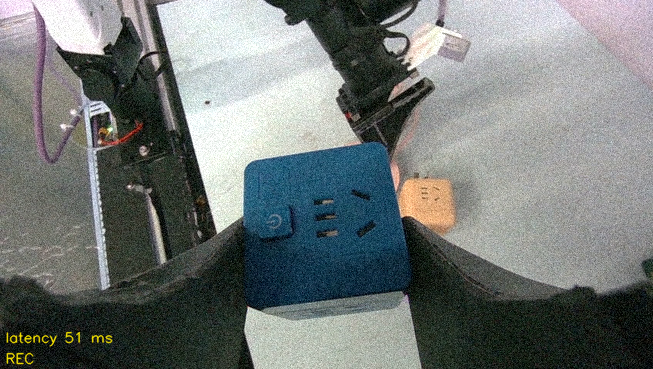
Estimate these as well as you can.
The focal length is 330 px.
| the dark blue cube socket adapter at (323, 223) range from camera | 11.9cm |
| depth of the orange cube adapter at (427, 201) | 38.6cm |
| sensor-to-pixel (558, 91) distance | 52.4cm |
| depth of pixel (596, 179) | 45.8cm |
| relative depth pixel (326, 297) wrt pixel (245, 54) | -45.7cm |
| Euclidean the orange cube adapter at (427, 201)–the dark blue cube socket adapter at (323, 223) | 29.1cm |
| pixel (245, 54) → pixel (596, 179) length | 57.2cm |
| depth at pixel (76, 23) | 34.4cm |
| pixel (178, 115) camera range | 51.9cm |
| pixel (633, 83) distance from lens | 52.9cm |
